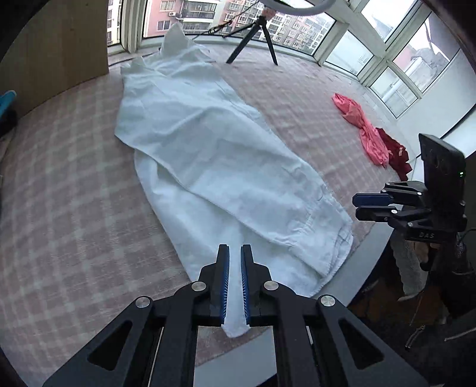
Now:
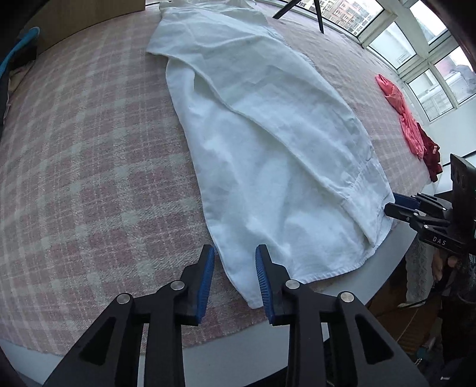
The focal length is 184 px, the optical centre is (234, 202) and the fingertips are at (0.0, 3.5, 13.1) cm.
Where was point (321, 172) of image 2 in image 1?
[268, 229]
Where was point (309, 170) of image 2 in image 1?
[256, 231]
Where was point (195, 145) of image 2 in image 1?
[169, 227]
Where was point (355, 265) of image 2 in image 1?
[310, 293]
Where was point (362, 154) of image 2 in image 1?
[313, 196]
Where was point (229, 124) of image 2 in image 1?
[191, 205]
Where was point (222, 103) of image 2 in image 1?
[183, 187]
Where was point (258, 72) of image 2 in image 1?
[209, 148]
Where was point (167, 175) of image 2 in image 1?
[152, 252]
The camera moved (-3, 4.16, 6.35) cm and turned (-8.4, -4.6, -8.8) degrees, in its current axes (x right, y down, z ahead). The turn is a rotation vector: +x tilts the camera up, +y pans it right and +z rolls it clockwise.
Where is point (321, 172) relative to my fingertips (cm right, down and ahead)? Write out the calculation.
In image 1: (268, 229)
Lens distortion: too large to triangulate
Depth ≈ 17.9 cm
Right of the camera ≈ 9.3 cm
Down from the camera ≈ -3.2 cm
From the fingertips = (right, down, depth) − fingertips = (9.3, -3.2, 17.9) − (0.0, 3.5, 13.1) = (9.3, -6.7, 4.8) cm
Is that point where the fingertips would close? no
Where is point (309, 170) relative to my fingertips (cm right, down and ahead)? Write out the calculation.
In image 1: (256, 231)
Lens distortion: too large to triangulate
Depth ≈ 17.3 cm
Right of the camera ≈ 7.5 cm
Down from the camera ≈ -3.3 cm
From the fingertips = (right, down, depth) − fingertips = (7.5, -3.3, 17.3) − (0.0, 3.5, 13.1) = (7.5, -6.8, 4.2) cm
Is that point where the fingertips would close? no
